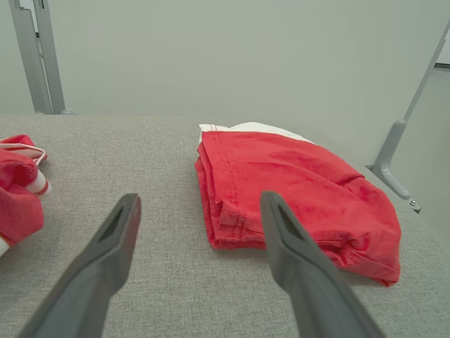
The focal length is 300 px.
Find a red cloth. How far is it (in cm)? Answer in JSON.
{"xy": [250, 164], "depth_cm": 25.8}
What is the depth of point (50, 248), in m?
0.23
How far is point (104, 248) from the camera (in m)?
0.08
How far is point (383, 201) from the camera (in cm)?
25.1
